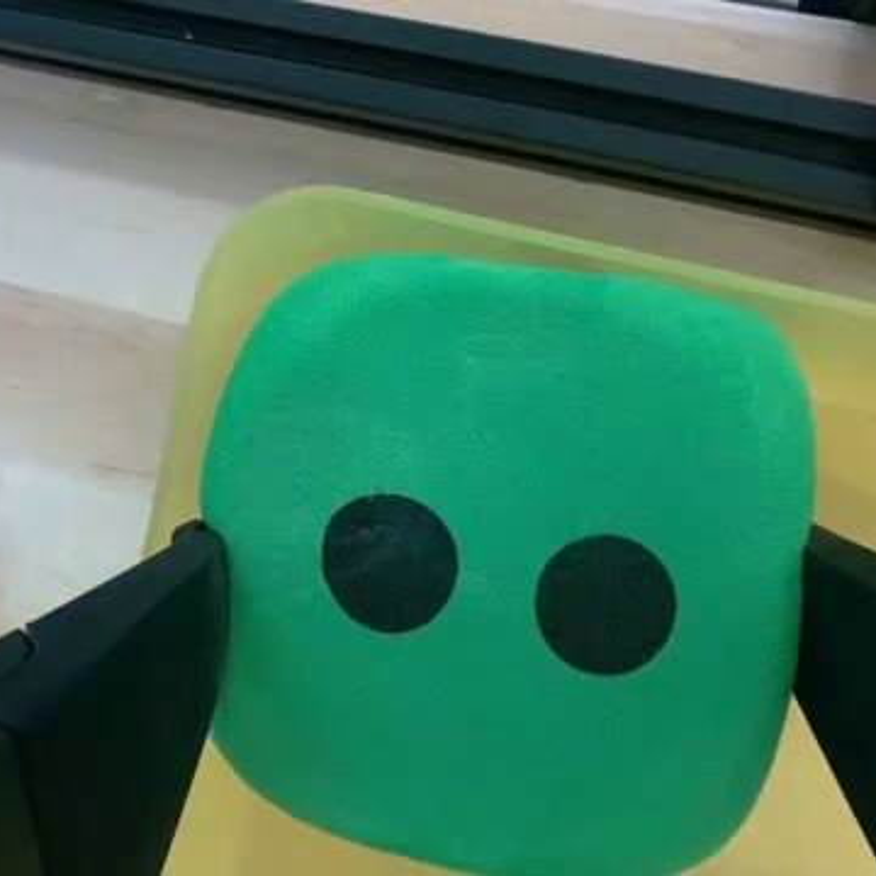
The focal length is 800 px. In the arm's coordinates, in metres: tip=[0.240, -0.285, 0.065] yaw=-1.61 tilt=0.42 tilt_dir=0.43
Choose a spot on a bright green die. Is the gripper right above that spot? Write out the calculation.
Bright green die: pixel (509, 458)
Going straight down, the gripper lands at: (521, 571)
Error right in the picture ≈ -0.001 m
Error up in the picture ≈ 0.016 m
Picture right, in the arm's axes = (cos(yaw), sin(yaw)) = (cos(-1.61), sin(-1.61)) = (-0.039, -0.999)
Picture up, in the arm's axes = (-sin(yaw), cos(yaw)) = (0.999, -0.039)
Move = error right * picture right + error up * picture up = -0.001 * (-0.039, -0.999) + 0.016 * (0.999, -0.039) = (0.016, 0.000) m
New position = tip + move = (0.240, -0.285) + (0.016, 0.000) = (0.256, -0.285) m
Distance to move = sqrt(0.016^2 + 0.000^2) = 0.016 m
Lined up (within 0.02 m)? 0.016 < 0.02, so yes
